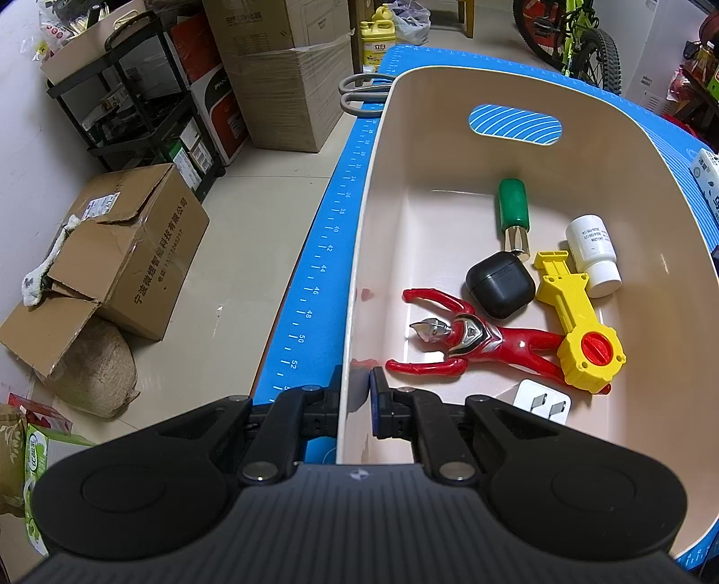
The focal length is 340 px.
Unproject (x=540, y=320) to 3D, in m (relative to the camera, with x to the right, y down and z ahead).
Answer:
(0.135, 0.021, 0.226)

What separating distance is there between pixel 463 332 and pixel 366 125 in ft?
0.86

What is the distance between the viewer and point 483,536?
0.128 feet

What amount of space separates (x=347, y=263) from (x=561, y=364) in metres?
0.17

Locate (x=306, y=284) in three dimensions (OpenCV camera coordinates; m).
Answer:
(-0.041, -0.007, 0.256)

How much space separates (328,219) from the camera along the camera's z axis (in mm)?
283

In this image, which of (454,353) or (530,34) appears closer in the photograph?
(454,353)

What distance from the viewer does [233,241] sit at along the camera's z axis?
2.816ft

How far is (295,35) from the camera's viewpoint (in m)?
0.63

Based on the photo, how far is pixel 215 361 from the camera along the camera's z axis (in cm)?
70.9

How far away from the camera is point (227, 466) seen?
0.07 m

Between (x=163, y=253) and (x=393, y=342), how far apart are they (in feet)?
2.34

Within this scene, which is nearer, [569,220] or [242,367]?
[569,220]

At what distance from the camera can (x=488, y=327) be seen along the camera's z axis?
20.5 centimetres

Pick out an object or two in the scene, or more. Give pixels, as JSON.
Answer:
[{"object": "black metal shelving rack", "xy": [135, 90]}]

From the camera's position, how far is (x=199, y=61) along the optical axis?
2.226 feet

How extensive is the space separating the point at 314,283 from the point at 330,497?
0.694 feet

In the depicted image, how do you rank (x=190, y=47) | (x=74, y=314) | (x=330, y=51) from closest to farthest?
(x=74, y=314), (x=190, y=47), (x=330, y=51)
